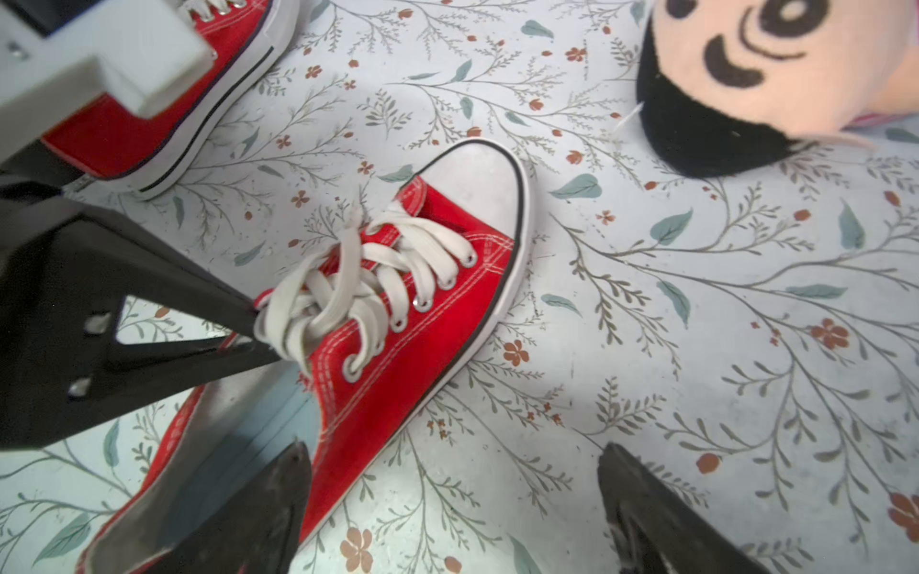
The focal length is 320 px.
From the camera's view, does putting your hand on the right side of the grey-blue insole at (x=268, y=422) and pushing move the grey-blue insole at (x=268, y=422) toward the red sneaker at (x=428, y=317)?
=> no
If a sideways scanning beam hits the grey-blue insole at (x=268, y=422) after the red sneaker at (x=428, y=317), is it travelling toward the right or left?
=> left
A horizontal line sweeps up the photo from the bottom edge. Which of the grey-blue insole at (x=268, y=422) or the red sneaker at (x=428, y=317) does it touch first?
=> the grey-blue insole
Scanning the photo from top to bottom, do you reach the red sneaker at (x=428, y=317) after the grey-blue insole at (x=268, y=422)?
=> no
